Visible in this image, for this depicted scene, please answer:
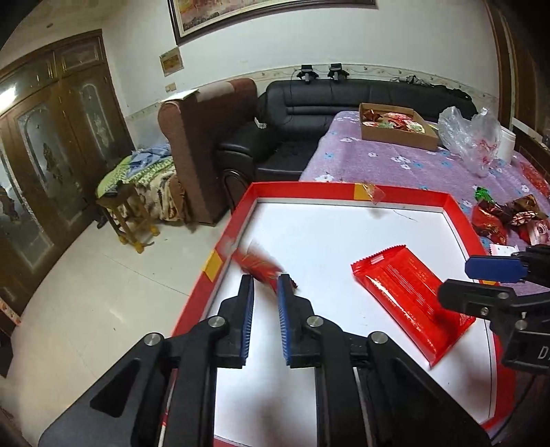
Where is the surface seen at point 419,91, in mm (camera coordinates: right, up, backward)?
(1140, 982, -1006)

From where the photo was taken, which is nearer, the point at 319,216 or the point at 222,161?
the point at 319,216

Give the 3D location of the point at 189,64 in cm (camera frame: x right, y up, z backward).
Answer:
(-77.1, 166.5, -162.5)

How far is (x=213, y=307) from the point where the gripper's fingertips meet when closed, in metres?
0.06

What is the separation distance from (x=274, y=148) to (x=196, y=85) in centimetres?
128.9

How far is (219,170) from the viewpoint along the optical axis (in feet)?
4.47

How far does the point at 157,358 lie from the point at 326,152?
15.69 inches

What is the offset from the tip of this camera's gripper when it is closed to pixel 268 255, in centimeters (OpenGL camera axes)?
(0.4, 0.6, -7.2)

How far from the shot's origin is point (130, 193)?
1.33 metres

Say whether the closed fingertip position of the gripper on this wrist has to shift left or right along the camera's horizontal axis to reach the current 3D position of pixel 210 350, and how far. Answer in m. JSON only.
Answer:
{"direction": "left", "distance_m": 0.019}

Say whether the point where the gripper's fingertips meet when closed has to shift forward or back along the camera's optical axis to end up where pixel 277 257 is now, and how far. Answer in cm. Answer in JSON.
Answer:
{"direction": "forward", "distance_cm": 6.8}

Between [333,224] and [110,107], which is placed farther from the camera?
[110,107]

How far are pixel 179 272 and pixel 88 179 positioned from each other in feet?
6.85

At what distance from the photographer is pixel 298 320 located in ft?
0.26

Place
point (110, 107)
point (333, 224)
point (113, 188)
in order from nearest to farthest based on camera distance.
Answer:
point (333, 224) < point (113, 188) < point (110, 107)

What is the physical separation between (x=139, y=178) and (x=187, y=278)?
914 millimetres

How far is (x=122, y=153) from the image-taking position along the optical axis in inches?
95.64

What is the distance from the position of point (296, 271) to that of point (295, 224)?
6.2cm

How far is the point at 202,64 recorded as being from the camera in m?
1.60

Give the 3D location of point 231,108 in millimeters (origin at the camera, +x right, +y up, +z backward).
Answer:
(-239, 838, -1344)

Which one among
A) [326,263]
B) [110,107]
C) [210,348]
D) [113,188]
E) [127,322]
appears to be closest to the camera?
[210,348]

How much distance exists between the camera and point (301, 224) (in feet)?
0.75

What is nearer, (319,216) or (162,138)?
(319,216)

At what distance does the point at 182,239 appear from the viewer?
146.2cm

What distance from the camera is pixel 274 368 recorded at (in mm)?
121

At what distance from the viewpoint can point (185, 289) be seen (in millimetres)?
1137

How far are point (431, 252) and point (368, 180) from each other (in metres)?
0.16
